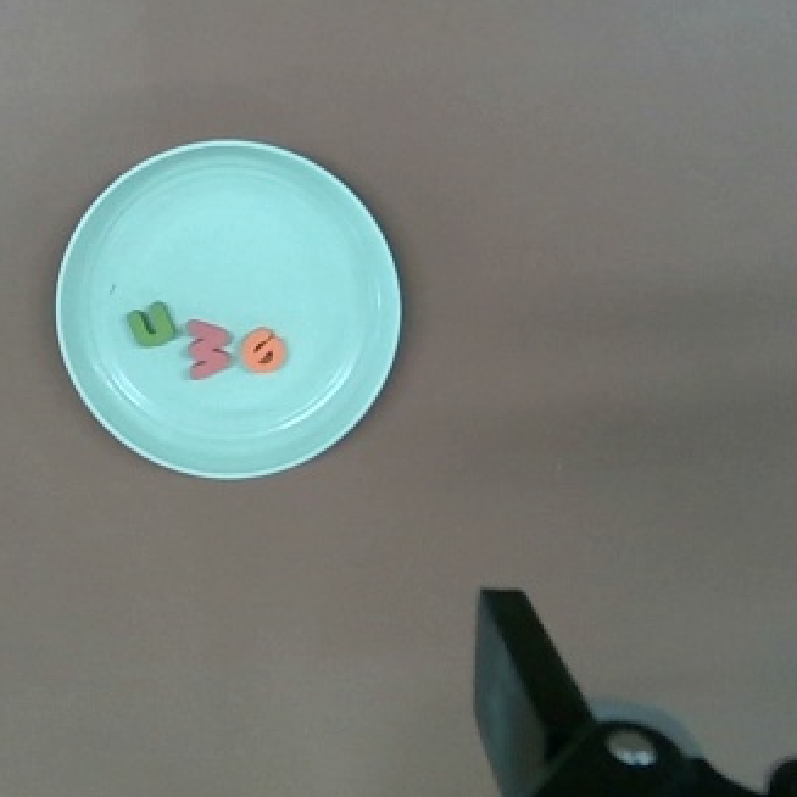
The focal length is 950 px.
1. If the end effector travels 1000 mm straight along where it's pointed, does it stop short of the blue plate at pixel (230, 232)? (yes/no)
No
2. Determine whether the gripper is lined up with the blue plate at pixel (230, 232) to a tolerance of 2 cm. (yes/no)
No
